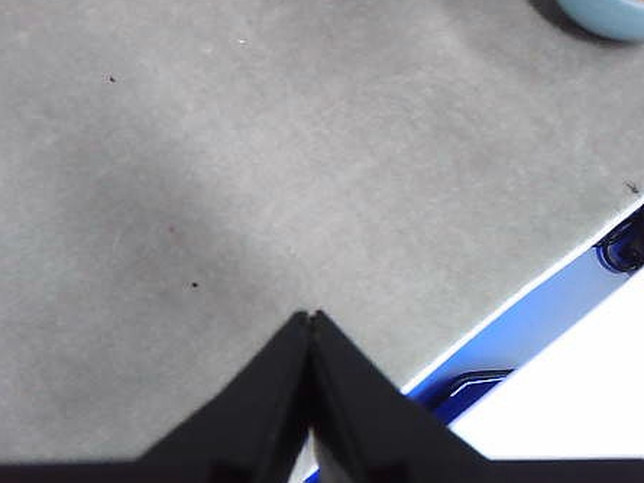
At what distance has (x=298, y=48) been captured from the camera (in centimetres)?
42.4

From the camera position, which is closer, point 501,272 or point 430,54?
point 501,272

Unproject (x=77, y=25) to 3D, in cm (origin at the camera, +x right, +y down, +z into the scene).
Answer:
(-15.9, -14.1, 41.8)

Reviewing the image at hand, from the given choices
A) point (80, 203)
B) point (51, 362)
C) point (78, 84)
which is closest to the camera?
point (51, 362)

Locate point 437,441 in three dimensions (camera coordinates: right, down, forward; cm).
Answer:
(1.4, 2.5, 8.4)

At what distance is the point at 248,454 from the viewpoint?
0.265ft

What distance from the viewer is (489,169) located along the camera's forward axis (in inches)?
15.88

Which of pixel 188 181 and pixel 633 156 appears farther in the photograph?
pixel 633 156

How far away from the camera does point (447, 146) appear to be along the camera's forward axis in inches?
16.02

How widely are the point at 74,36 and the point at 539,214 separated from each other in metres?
0.31

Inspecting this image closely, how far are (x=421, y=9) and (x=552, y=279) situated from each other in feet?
0.65

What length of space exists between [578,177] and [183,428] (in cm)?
36.9

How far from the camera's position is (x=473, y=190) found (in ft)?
1.30

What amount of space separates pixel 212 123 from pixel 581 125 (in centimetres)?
23.3

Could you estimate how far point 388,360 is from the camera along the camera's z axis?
0.36 meters

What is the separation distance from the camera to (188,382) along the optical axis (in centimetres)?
34.7

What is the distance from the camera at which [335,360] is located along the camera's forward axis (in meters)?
0.11

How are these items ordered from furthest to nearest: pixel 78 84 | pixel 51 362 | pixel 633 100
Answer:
pixel 633 100, pixel 78 84, pixel 51 362

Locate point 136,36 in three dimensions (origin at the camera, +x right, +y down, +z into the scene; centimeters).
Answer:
(-12.0, -13.3, 41.8)

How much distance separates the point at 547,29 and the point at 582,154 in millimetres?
96

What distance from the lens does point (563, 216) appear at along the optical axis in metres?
0.40

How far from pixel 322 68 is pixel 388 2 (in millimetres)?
73

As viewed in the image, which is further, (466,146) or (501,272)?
(466,146)
